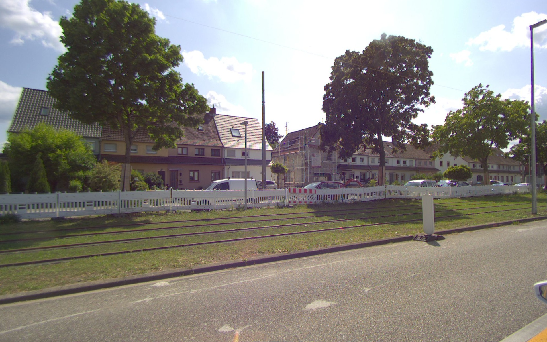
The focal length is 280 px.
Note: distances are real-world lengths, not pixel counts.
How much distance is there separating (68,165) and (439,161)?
2398 inches

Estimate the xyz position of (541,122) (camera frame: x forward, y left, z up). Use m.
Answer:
(36.46, -34.59, 6.33)

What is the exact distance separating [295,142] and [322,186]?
24515mm

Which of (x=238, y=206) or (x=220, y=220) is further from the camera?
(x=238, y=206)

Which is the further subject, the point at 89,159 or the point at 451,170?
the point at 451,170

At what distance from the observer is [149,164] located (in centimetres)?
2976

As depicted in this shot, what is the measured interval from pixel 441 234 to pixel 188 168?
28272 mm

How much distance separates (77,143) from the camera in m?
23.5

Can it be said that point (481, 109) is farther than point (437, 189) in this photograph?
Yes

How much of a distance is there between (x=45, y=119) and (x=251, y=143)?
21102 millimetres

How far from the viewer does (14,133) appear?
24468 mm

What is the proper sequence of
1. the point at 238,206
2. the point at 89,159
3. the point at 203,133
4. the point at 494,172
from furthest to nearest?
1. the point at 494,172
2. the point at 203,133
3. the point at 89,159
4. the point at 238,206

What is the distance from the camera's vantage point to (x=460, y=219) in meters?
10.2

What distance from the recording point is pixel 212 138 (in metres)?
34.3

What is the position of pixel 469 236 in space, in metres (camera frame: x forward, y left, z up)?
(7.74, -5.34, -1.67)

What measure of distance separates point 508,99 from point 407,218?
82.8 feet

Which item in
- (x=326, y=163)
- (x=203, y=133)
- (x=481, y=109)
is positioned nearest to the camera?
(x=481, y=109)

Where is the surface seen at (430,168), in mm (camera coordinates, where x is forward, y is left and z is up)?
(54504, -30133, 822)

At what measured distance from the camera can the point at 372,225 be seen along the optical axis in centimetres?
927

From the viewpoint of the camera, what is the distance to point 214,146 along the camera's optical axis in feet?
110

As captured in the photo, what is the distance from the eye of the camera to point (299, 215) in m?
12.2

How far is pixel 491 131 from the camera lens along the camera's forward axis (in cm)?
2863

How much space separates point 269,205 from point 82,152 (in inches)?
617
